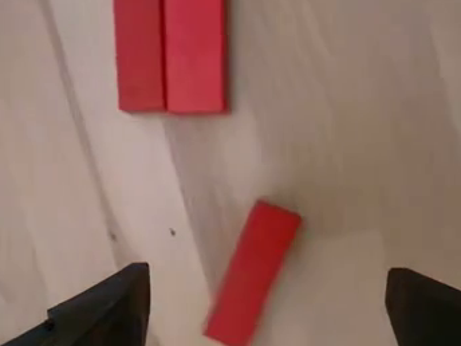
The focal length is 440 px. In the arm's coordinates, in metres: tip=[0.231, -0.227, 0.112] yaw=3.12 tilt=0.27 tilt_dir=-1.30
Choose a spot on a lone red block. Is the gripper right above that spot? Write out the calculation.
Lone red block: pixel (253, 274)
Where the gripper would land: (271, 233)
Offset right in the picture ~ -0.009 m
Offset up in the picture ~ -0.021 m
Picture right, in the arm's axes = (cos(yaw), sin(yaw)) = (cos(3.12), sin(3.12)) = (-1.000, 0.022)
Picture up, in the arm's axes = (-sin(yaw), cos(yaw)) = (-0.022, -1.000)
Move = offset right * picture right + offset up * picture up = -0.009 * (-1.000, 0.022) + (-0.021) * (-0.022, -1.000) = (0.009, 0.021) m
Goal = tip + move = (0.231, -0.227) + (0.009, 0.021) = (0.240, -0.206) m
Length of the move = sqrt(0.009**2 + 0.021**2) = 0.023 m
Lined up (within 0.02 m)? 0.023 >= 0.02, so no
